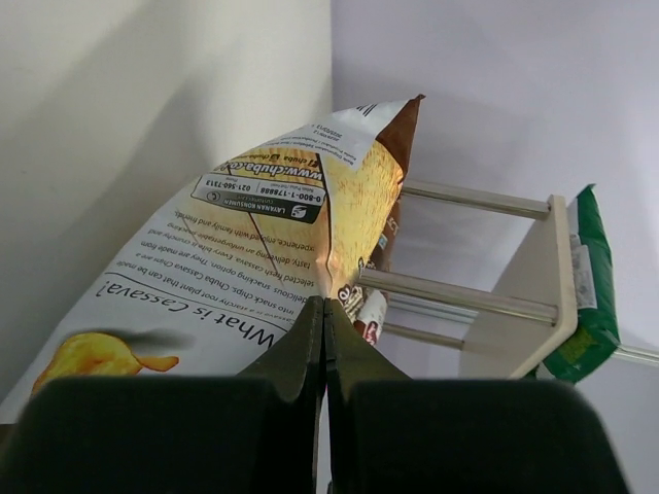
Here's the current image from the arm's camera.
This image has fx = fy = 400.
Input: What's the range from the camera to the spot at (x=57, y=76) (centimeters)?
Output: 16.2
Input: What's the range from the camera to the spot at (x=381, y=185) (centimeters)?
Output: 19.7
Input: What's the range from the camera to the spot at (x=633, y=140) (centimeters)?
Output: 58.4
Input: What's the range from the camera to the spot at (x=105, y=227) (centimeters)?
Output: 20.6
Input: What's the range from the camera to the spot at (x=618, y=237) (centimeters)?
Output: 74.2
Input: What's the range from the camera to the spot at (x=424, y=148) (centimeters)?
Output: 69.7
